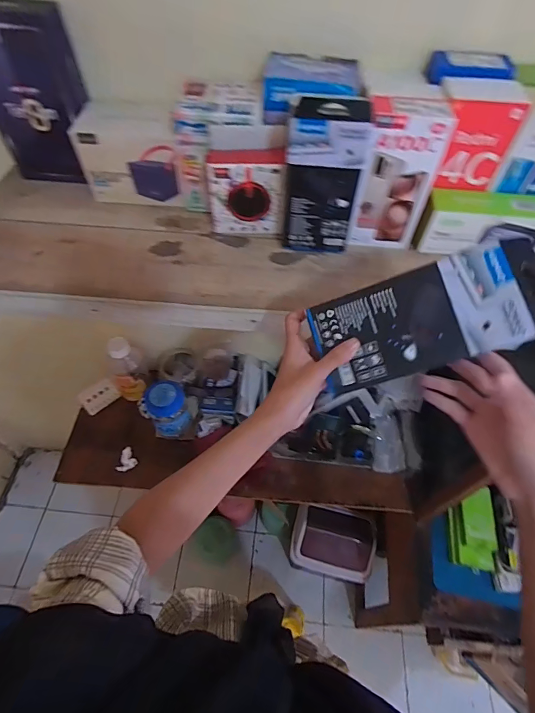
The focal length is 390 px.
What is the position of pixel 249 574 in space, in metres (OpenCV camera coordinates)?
(-0.066, 0.818, 1.474)

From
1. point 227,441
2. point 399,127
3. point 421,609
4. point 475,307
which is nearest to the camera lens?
point 475,307

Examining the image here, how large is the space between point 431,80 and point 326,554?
48.86 inches

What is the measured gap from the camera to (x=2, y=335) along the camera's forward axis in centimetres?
129.2

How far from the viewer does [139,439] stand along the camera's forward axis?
1021mm

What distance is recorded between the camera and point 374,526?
1.353m

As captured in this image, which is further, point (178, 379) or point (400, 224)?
point (178, 379)

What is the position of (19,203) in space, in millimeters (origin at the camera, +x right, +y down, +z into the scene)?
(-375, -231, 594)

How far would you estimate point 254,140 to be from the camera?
1.684 feet

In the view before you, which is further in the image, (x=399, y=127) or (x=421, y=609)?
(x=421, y=609)

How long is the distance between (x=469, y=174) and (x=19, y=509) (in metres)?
1.749

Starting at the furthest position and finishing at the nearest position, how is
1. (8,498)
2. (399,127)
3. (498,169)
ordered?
(8,498) > (498,169) > (399,127)

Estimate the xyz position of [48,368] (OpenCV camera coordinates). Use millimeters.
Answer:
(-848, 47, 1516)

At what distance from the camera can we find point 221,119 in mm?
501

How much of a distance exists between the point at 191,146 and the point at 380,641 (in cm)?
164.4

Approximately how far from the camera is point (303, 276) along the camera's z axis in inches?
21.19

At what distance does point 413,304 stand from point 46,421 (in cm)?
163.7

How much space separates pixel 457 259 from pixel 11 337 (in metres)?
1.421

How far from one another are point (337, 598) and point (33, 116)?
1.647 m

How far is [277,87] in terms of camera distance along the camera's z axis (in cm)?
48.5

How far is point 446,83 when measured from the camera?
19.05 inches

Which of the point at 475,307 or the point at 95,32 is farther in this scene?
the point at 95,32

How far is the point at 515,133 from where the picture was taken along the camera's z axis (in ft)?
1.571
